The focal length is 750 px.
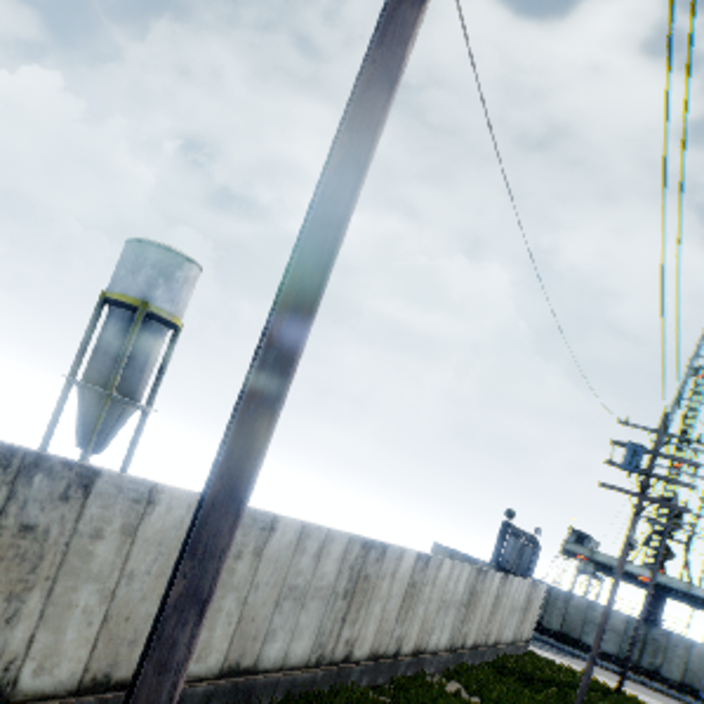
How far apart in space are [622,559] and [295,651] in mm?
11254

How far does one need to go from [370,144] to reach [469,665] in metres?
28.6

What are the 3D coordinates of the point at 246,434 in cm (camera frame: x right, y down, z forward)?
(-55, 41, 368)

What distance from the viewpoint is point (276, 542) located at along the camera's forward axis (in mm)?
13558

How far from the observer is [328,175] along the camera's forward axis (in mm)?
3961

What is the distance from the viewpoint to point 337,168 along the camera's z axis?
395cm

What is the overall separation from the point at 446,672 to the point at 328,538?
1288 cm

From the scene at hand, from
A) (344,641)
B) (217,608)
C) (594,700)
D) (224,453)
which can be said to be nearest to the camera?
(224,453)

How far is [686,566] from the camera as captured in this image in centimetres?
6581

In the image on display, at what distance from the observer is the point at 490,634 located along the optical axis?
31436mm

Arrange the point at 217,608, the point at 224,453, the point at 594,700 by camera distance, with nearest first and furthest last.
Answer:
the point at 224,453
the point at 217,608
the point at 594,700

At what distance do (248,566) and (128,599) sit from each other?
10.1 ft

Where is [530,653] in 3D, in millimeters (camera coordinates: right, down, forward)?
(8528, 15120, 39837)

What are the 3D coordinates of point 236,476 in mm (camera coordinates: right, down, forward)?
(-586, 613, 3643)

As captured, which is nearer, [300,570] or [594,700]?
[300,570]

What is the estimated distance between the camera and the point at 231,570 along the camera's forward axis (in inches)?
488

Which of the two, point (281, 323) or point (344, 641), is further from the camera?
point (344, 641)

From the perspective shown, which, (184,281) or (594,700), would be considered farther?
(184,281)

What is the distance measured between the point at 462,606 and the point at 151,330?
18998 mm

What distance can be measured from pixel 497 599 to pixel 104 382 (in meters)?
19.6

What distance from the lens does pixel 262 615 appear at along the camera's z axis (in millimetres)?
13720

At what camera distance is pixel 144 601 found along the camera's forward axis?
10.4 m

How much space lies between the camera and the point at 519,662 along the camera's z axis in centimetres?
3481
